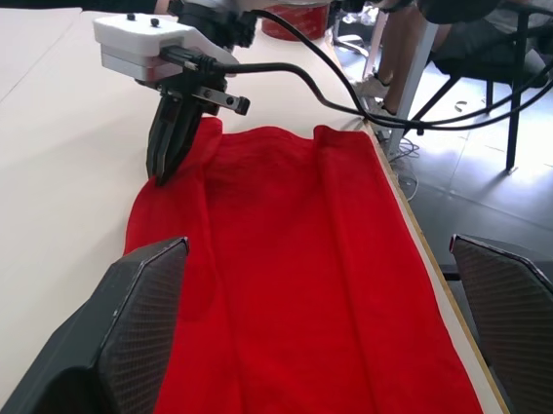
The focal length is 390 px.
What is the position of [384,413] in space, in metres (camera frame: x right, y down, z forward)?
(0.054, 0.103, 0.188)

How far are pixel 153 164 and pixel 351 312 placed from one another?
181 mm

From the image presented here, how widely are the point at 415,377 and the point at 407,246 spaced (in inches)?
3.72

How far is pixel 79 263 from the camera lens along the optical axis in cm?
25.2

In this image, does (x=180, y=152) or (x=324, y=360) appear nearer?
(x=324, y=360)

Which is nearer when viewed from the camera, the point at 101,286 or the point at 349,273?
the point at 101,286

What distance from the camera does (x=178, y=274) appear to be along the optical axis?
93 mm

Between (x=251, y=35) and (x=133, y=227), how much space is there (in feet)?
0.590

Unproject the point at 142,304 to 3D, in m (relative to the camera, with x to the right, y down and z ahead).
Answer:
(-0.024, 0.018, 0.069)

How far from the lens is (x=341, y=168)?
1.124 ft

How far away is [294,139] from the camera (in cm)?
36.9

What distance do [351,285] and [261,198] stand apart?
0.103m

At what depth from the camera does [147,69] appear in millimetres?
231

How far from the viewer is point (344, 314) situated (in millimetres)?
235

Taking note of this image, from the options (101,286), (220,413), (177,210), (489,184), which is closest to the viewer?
(101,286)

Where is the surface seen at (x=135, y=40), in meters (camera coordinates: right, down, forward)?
(-0.081, -0.095, 0.220)

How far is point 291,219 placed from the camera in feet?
0.963

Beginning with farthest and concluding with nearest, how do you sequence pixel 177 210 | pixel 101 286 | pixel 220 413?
pixel 177 210 > pixel 220 413 > pixel 101 286

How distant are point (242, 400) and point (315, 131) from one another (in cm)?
25.8

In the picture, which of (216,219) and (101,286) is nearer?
(101,286)

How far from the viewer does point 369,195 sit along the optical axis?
31.6cm

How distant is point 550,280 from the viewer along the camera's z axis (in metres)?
0.068

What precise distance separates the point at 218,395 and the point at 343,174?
209 mm
